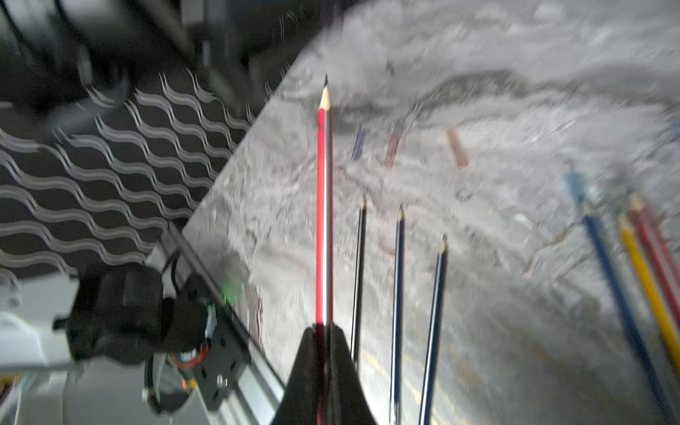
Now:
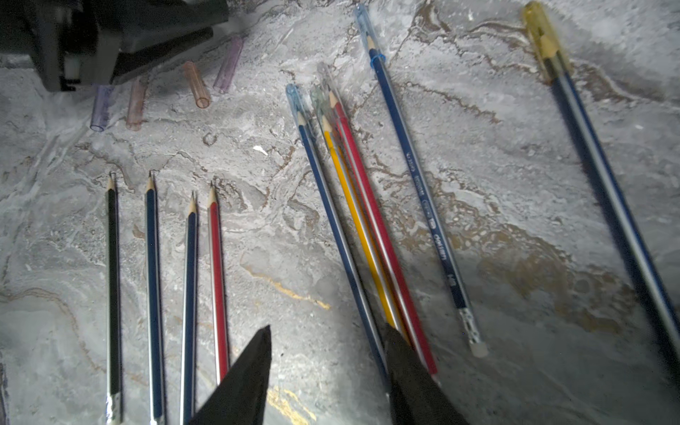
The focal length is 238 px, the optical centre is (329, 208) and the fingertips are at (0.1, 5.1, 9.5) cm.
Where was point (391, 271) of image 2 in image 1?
out of view
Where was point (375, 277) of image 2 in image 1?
out of view
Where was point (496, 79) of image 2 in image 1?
out of view
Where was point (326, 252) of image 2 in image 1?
[609, 344]
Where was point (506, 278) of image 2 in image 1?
out of view
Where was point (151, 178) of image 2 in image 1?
[401, 210]
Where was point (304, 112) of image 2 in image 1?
[588, 202]
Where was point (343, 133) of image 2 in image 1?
[651, 239]
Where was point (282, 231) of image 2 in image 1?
[547, 303]
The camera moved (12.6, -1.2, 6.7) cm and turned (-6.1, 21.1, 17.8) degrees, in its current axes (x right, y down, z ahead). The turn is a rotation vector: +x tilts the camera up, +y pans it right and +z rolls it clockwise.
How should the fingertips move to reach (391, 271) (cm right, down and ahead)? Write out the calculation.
In image 1: out of view, so can't triangulate
Estimated depth ≈ 12.6 cm
Right of the camera ≈ 3.3 cm
Down from the camera ≈ 3.1 cm
Offset = (right, down, depth) - fingertips = (3.3, 3.1, 12.6) - (0.1, 5.1, 9.5) = (3.2, -2.0, 3.1) cm
Would closing now pinch that exact spot? no
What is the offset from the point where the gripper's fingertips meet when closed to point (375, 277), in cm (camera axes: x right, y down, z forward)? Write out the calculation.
In image 1: out of view, so can't triangulate
Estimated depth ≈ 12.8 cm
Right of the camera ≈ 2.5 cm
Down from the camera ≈ 3.5 cm
Offset = (right, down, depth) - fingertips = (2.5, 3.5, 12.8) - (0.1, 5.1, 9.5) = (2.4, -1.6, 3.3) cm
Would closing now pinch that exact spot? no
